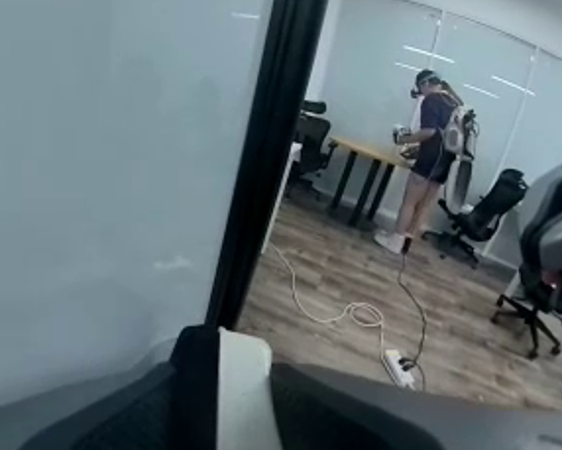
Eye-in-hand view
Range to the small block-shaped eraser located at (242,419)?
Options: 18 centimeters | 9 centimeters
9 centimeters
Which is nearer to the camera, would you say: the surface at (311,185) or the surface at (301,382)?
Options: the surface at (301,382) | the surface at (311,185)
the surface at (301,382)
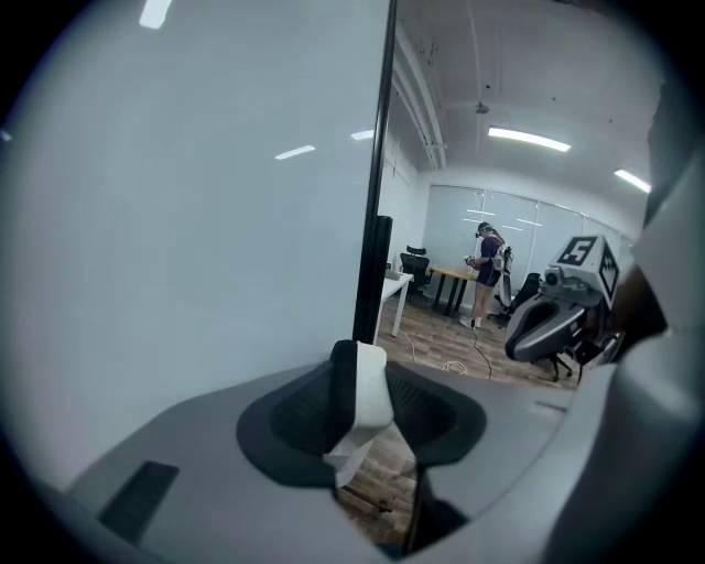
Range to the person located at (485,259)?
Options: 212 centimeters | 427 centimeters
212 centimeters
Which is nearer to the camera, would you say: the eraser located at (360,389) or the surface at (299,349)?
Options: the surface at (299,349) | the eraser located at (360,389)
the eraser located at (360,389)
